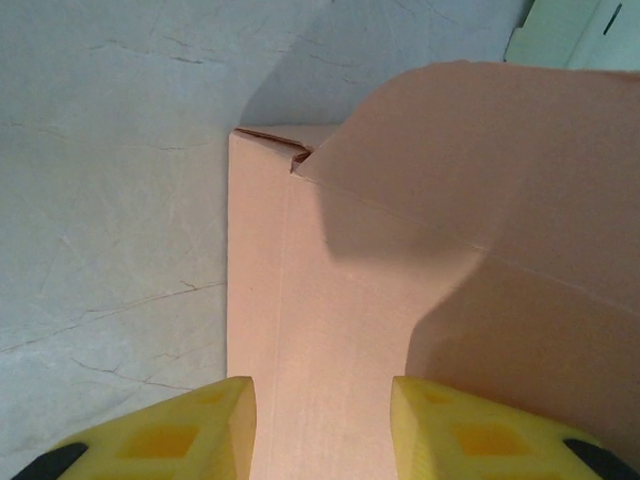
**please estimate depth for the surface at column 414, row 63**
Approximately 202 millimetres.

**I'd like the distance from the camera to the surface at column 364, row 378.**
106 millimetres, roughly.

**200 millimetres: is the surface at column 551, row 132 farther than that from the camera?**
no

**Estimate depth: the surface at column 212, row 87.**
About 136 millimetres.

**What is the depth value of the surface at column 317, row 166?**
Looks like 107 millimetres.

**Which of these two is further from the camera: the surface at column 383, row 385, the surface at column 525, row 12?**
It would be the surface at column 525, row 12.

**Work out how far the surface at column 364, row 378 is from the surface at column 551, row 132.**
Just about 70 millimetres.

